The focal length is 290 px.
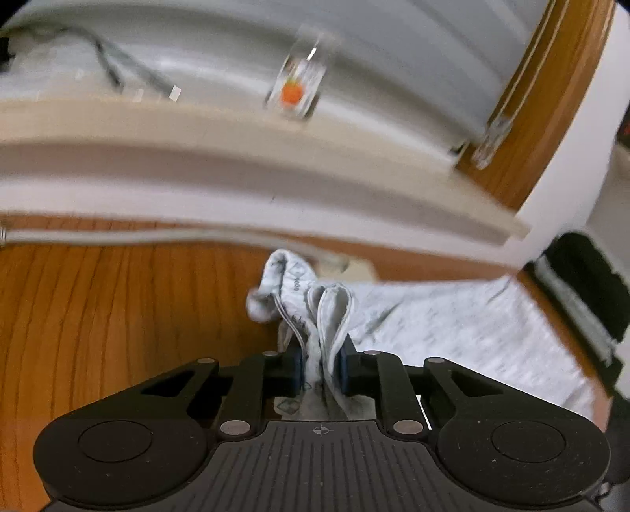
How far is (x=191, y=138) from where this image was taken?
0.166m

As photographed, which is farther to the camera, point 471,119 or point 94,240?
point 471,119

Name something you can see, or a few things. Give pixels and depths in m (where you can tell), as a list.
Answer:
- garment [453, 339]: 0.262 m
- small clear bottle [297, 93]
- sill [236, 130]: 0.176 m
- wooden table [118, 315]: 0.156 m

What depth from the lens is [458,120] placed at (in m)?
0.351

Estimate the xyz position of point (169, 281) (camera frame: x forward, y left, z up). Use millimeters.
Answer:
(195, 110, -7)

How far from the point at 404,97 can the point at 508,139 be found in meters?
0.188

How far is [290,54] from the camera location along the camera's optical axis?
0.678ft

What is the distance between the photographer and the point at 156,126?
0.491 feet

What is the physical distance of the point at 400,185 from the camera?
26.0 cm

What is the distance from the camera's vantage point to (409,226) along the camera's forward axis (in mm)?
372

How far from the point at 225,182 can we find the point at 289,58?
125 mm

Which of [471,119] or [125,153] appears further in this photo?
[471,119]

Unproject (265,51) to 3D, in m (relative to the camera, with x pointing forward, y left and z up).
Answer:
(0.234, 0.057, 0.222)

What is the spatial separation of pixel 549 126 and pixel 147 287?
1.754ft

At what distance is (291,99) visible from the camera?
0.223m

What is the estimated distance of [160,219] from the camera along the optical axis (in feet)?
0.776

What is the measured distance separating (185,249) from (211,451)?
0.203 m
